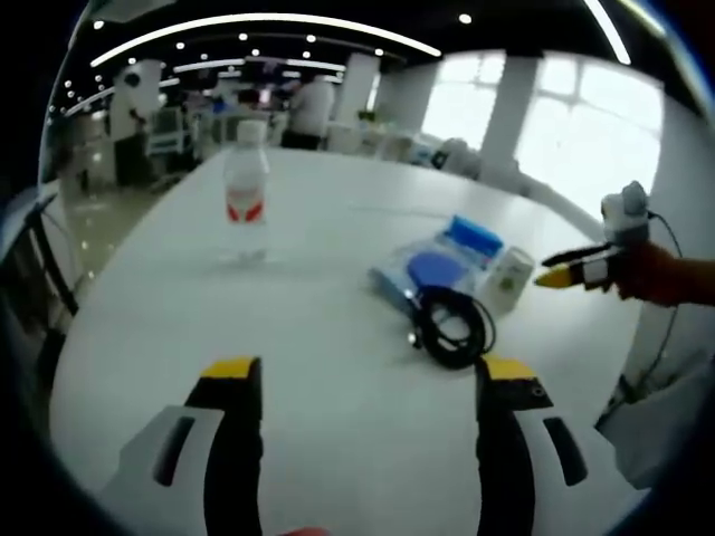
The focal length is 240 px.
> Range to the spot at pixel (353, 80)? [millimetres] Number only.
4276
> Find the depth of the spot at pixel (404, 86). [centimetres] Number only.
430.7
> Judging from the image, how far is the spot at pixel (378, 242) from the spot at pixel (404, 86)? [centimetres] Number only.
566.3
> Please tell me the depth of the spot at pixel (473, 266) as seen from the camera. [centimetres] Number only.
37.8
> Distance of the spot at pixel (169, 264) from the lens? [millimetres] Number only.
237
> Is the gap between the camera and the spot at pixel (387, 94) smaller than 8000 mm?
yes
